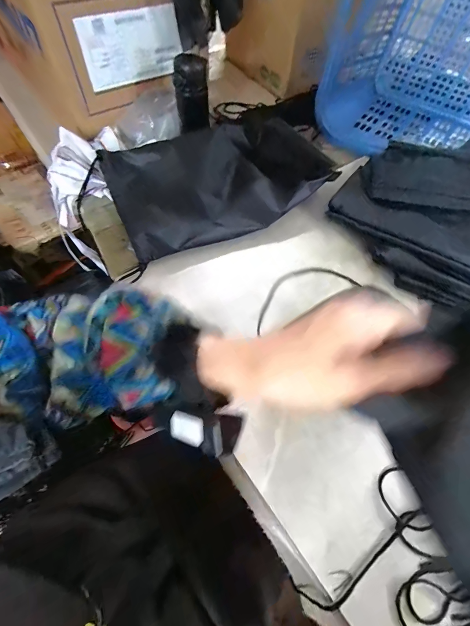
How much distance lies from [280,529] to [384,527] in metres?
0.136

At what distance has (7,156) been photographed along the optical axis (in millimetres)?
941

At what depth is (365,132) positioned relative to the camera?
69.3cm

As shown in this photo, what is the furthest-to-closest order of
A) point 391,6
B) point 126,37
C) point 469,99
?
1. point 469,99
2. point 391,6
3. point 126,37

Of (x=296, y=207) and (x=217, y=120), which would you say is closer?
(x=296, y=207)

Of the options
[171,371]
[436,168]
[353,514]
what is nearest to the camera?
[171,371]

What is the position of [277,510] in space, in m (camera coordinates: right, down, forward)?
(0.049, 0.226, 0.336)

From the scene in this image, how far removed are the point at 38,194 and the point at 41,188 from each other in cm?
2.1

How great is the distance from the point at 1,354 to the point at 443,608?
1.537 feet

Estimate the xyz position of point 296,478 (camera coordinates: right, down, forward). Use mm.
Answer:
(73, 196, 349)

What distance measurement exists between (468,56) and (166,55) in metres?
0.682

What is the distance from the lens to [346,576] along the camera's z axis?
304 millimetres

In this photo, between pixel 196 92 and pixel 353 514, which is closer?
pixel 353 514

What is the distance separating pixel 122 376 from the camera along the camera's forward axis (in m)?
0.208

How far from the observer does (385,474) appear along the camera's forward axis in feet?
1.158

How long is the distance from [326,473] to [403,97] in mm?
922

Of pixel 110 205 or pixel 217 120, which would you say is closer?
pixel 110 205

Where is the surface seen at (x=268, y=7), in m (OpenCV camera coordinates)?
(0.078, -0.705, 0.677)

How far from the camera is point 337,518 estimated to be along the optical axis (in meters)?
0.333

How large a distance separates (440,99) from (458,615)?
991 millimetres

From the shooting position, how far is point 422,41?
69.7 cm

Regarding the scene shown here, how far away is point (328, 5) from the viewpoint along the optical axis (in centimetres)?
62.3

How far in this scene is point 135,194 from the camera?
55.8 cm
